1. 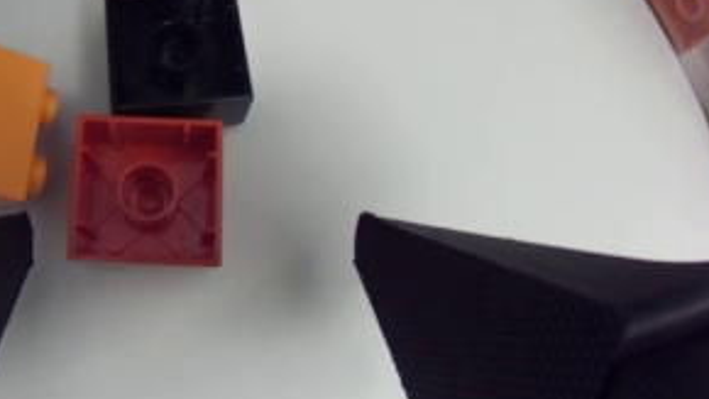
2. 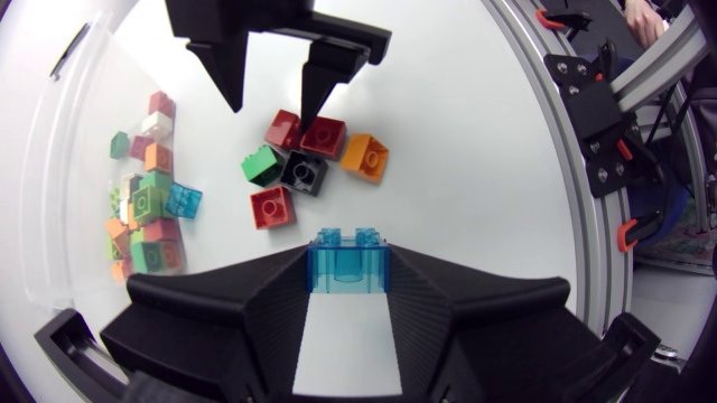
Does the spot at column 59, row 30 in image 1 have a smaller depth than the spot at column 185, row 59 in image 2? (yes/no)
Yes

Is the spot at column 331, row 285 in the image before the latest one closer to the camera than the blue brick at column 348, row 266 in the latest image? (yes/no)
No

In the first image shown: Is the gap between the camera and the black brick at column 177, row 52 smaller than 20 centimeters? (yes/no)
Yes

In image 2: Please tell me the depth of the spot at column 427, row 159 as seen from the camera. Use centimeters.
22.4 centimeters

